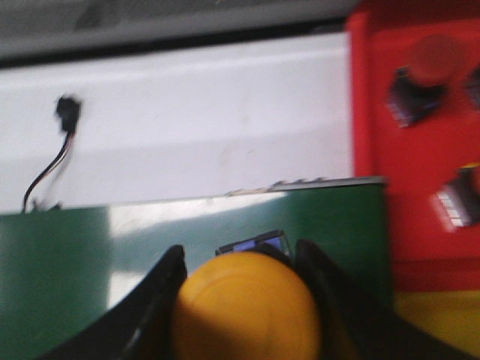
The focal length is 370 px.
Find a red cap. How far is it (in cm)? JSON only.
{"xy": [437, 55], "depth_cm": 25.6}
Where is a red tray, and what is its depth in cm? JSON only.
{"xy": [418, 157], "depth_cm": 31.3}
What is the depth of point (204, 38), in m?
0.392
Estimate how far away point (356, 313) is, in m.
0.073
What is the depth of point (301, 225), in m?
0.250
